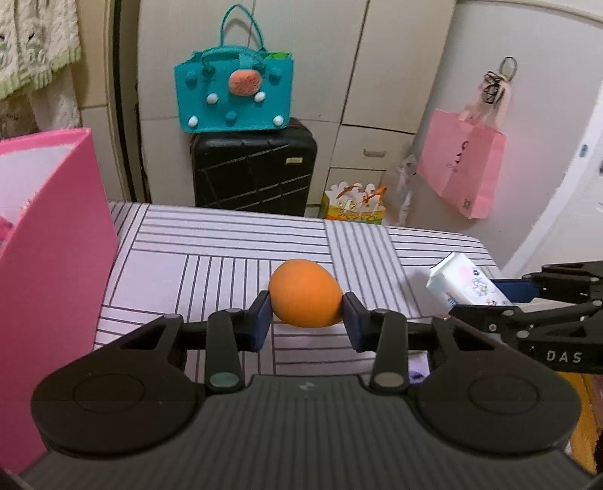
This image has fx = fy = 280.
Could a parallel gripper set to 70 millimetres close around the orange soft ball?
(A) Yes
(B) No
(A)
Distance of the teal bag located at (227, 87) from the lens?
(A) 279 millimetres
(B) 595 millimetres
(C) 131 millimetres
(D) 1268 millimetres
(B)
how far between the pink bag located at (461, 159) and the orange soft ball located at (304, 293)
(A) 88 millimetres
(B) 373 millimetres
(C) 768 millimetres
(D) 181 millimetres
(C)
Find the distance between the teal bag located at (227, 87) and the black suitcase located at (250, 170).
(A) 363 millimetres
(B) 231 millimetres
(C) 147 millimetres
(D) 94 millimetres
(B)
